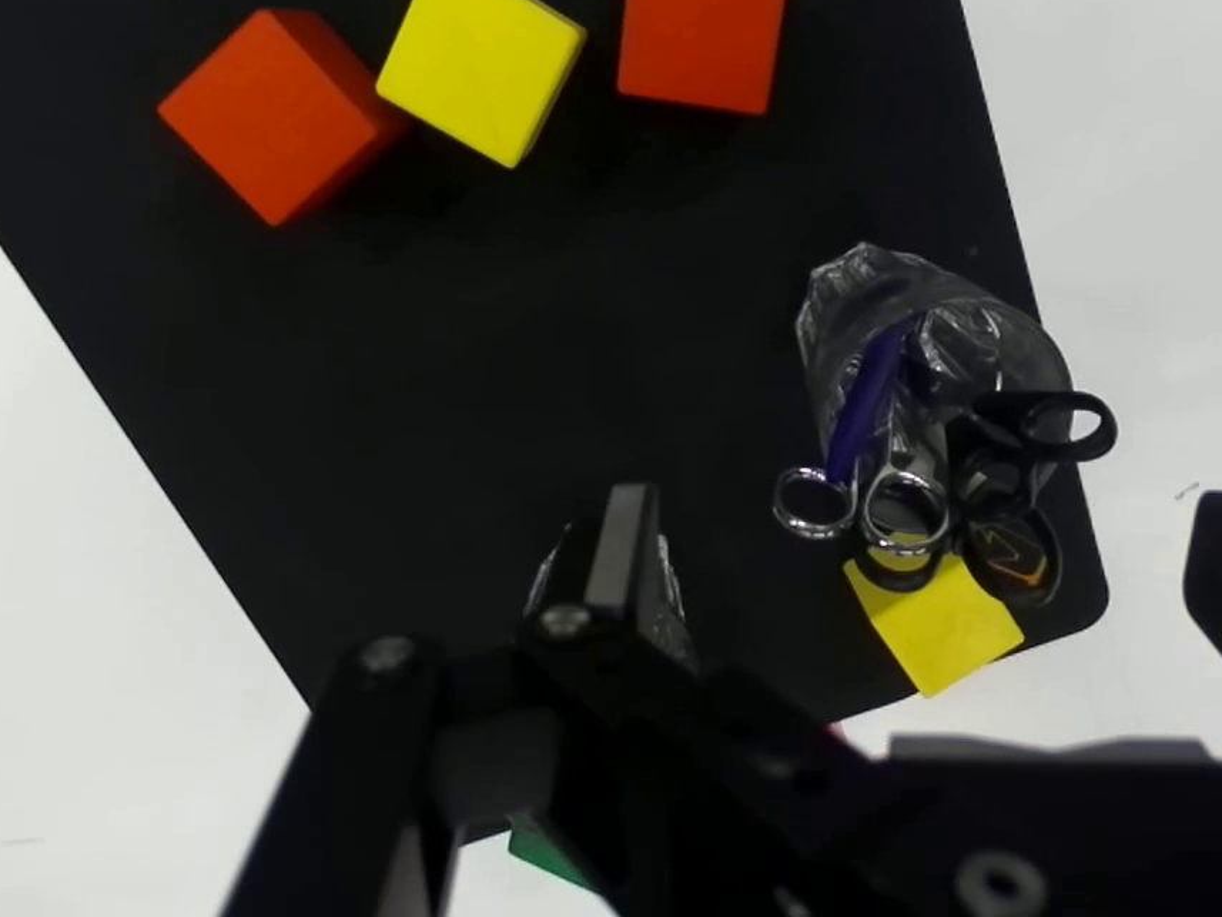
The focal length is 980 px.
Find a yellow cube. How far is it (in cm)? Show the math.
Location: (950, 633)
Endpoints: (880, 638), (972, 577)
Apparent span = sqrt((972 - 880)^2 + (638 - 577)^2) = 110 px
True span ≈ 4.5 cm
Distance from the camera = focal length * true span / apparent span = 980 * 4.5 / 110 = 40.1 cm
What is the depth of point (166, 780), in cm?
46.7
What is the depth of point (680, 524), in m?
0.435
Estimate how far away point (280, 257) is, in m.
0.380
